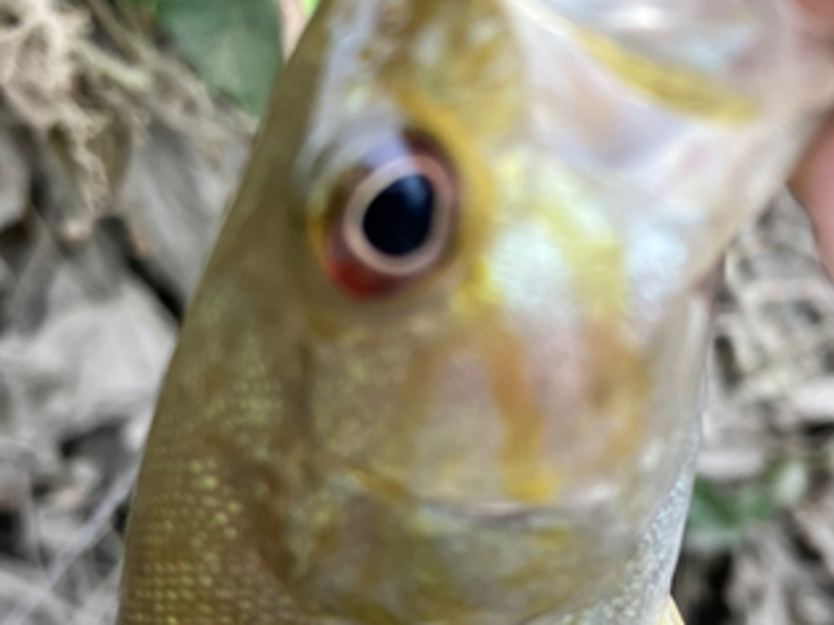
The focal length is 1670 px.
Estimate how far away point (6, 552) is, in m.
0.279
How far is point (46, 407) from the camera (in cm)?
27.1
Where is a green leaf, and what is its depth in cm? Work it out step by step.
Location: (742, 505)
Opposite edges: (687, 534), (806, 473)
Span in pixels = sqrt((806 - 687)^2 + (534 - 473)^2) = 134 px
Real span: about 2.4 cm
Depth = focal length * real span / span in pixels = 1670 * 2.4 / 134 = 29.9 cm
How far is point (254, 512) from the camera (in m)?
0.128
